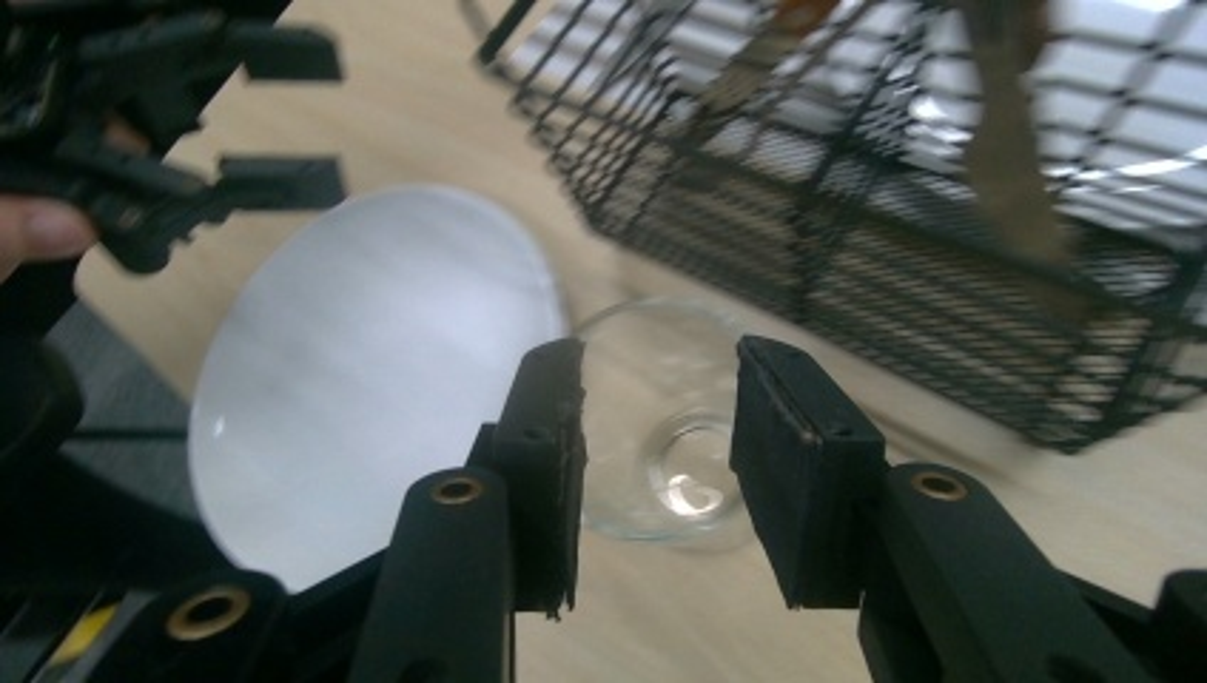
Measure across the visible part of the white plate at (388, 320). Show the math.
True size: about 20.3 cm
Opposite edges: (208, 524), (506, 215)
Size in pixels = sqrt((506 - 208)^2 + (524 - 215)^2) = 429 px
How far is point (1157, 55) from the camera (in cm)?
25.0
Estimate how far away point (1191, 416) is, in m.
0.212
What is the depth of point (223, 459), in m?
0.307
